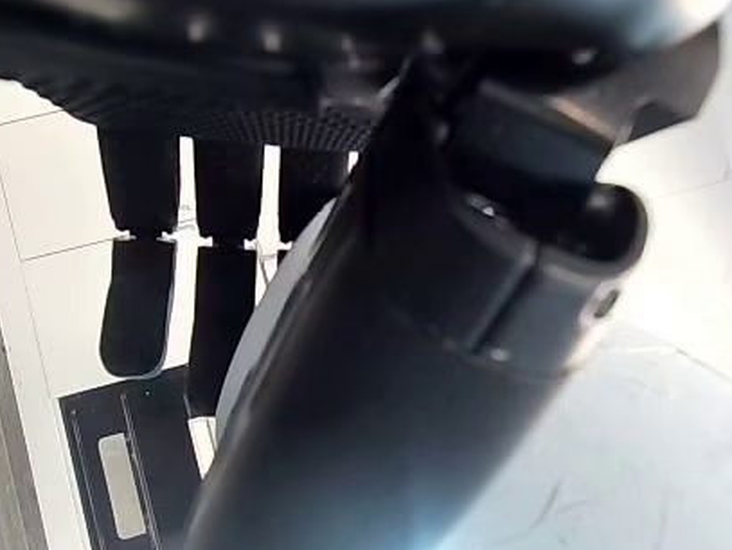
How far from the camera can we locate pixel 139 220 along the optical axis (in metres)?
0.143

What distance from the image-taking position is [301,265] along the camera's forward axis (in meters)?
0.087

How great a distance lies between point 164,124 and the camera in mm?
87

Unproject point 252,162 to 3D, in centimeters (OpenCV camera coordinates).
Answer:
(-2.9, -2.8, 13.3)

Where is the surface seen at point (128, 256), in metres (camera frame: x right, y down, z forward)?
(-0.067, -0.005, 0.149)

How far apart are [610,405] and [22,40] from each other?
103 millimetres

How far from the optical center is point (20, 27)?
0.159 feet

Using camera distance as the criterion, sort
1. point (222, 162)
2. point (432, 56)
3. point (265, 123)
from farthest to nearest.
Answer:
1. point (222, 162)
2. point (265, 123)
3. point (432, 56)

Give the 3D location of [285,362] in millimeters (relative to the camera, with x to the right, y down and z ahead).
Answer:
(-9, 10, 61)

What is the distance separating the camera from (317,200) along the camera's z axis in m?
0.132

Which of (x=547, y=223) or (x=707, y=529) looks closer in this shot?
(x=547, y=223)

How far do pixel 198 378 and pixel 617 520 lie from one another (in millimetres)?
102

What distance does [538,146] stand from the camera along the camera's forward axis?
2.23 inches

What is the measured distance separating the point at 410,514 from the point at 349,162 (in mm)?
80

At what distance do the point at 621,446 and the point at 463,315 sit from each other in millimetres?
63

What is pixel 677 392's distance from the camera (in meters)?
0.107

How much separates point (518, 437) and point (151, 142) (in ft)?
0.343

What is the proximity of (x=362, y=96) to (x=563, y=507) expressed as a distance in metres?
0.081

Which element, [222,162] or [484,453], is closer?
[484,453]

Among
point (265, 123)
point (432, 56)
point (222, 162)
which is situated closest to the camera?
point (432, 56)

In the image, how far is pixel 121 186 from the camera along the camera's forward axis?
135 millimetres

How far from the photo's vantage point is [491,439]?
0.210 ft

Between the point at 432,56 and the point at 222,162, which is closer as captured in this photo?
the point at 432,56
